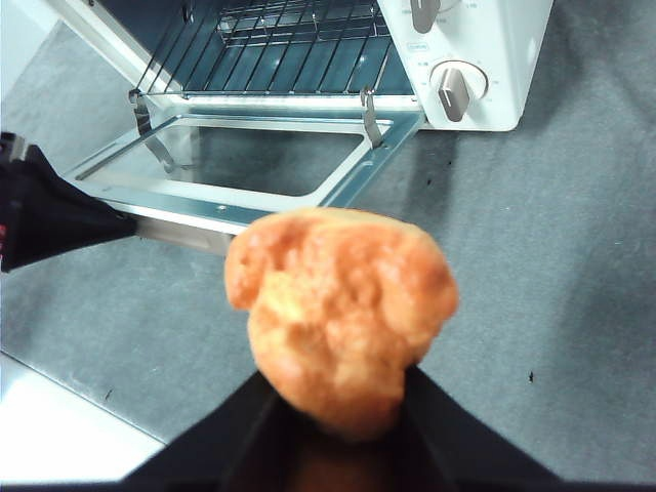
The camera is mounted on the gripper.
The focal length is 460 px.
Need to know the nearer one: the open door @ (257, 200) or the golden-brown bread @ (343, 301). It's the golden-brown bread.
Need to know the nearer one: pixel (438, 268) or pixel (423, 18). It's pixel (438, 268).
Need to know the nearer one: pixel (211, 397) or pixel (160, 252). It's pixel (211, 397).
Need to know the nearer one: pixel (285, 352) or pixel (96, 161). It's pixel (285, 352).
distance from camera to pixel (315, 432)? Depth: 8.9 cm.
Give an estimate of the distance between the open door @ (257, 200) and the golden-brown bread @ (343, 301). About 23.5 cm apart.
